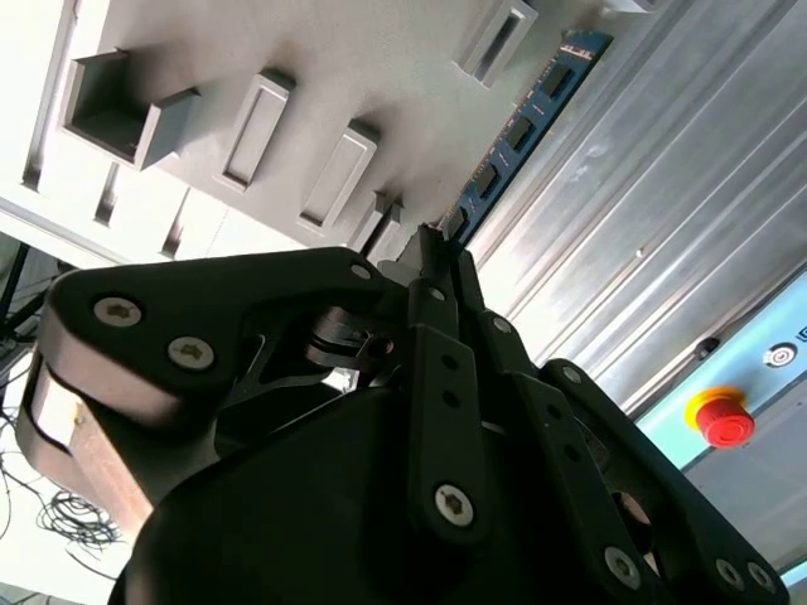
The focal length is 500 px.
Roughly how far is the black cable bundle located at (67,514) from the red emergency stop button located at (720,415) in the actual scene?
That's roughly 187.8 cm.

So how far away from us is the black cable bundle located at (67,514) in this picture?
That's 155.8 cm.

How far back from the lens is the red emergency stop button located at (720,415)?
29.2 cm, roughly.

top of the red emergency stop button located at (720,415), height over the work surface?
Its top is 5.7 cm up.

